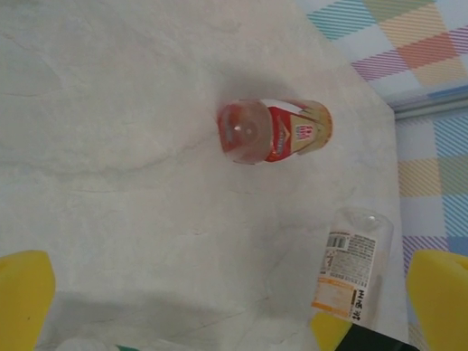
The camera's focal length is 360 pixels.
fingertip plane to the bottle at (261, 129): 9.3 inches
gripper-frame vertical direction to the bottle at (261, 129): Down
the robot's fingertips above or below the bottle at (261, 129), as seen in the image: Below
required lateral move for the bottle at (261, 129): Right
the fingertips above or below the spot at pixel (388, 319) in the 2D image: Above
